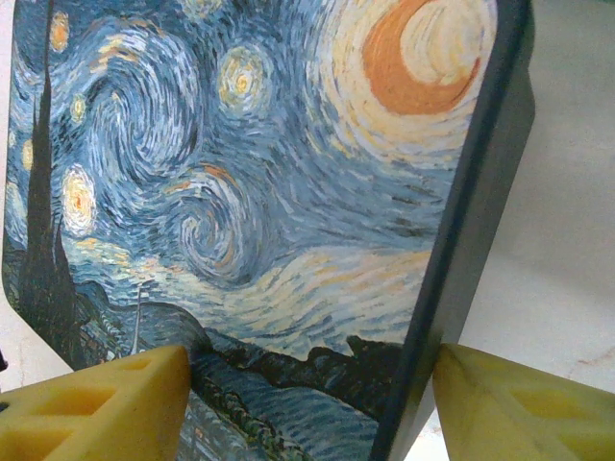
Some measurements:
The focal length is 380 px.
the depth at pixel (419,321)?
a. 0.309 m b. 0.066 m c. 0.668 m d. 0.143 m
b
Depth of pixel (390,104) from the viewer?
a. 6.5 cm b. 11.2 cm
a
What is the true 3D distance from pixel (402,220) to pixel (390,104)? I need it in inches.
0.8 in.
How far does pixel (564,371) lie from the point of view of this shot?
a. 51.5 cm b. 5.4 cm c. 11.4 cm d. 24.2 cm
c
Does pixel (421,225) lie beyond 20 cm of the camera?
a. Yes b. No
b
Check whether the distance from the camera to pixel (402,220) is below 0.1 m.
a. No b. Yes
b
